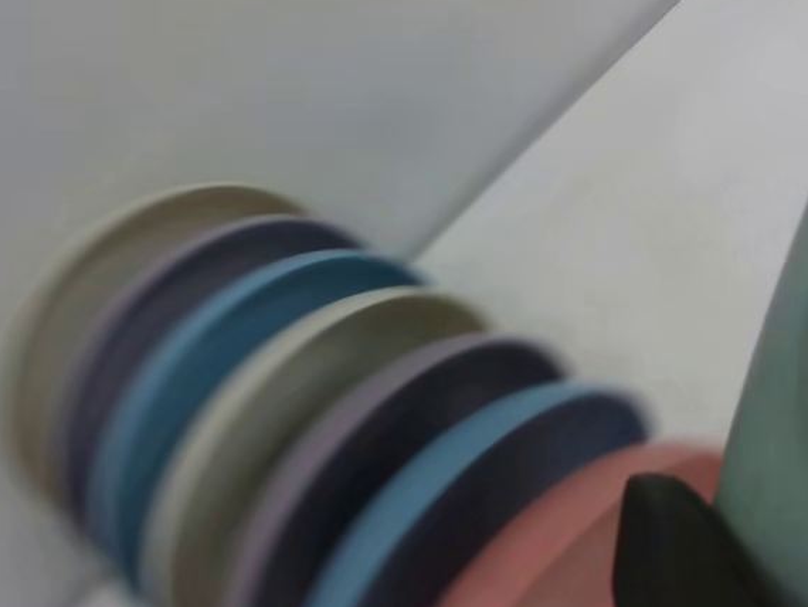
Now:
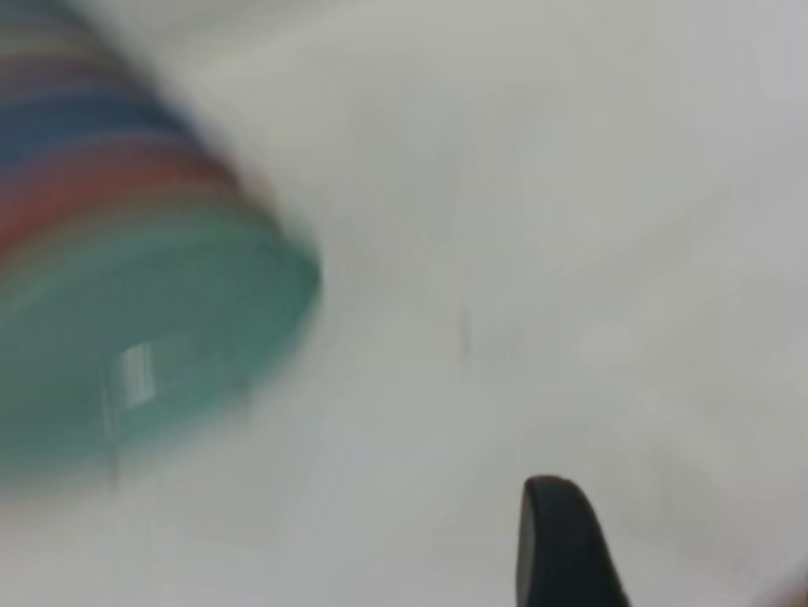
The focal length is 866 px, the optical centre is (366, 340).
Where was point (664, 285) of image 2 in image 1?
out of view
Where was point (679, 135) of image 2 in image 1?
out of view
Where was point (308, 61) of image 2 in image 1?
[587, 284]
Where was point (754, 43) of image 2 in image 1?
out of view
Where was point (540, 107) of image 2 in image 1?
out of view
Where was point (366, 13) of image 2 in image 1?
[632, 207]
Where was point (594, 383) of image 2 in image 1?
out of view
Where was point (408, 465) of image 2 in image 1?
out of view
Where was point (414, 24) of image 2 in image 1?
[695, 203]
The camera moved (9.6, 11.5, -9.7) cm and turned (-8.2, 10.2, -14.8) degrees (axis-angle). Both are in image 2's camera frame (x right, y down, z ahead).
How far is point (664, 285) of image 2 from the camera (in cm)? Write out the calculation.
In image 1: out of view, so can't triangulate
Estimated depth ≈ 57.3 cm
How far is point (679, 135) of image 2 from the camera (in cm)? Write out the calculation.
In image 1: out of view, so can't triangulate
Estimated depth ≈ 62.8 cm
